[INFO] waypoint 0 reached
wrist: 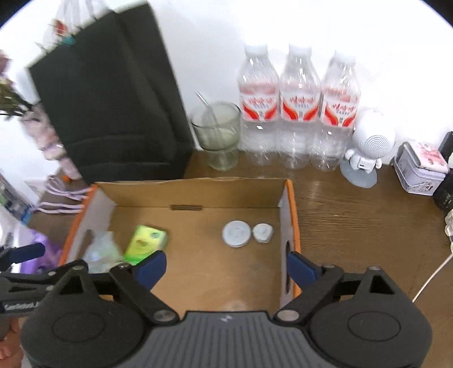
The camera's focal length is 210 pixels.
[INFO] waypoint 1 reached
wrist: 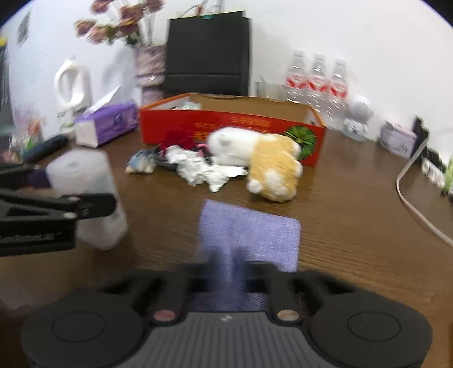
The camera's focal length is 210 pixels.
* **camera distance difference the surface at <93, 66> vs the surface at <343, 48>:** 0.314 m.
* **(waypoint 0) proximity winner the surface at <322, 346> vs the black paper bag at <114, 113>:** The surface at <322, 346>.
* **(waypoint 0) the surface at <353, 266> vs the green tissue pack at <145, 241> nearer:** The surface at <353, 266>.
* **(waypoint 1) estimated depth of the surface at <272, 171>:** 0.210 m.
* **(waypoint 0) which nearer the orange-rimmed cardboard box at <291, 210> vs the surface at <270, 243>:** The orange-rimmed cardboard box at <291, 210>.
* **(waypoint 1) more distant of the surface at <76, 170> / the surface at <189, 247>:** The surface at <189, 247>.
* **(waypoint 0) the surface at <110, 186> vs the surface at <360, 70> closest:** The surface at <360, 70>.
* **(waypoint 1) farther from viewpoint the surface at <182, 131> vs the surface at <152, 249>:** The surface at <182, 131>.
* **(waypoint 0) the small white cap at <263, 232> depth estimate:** 0.298 m.
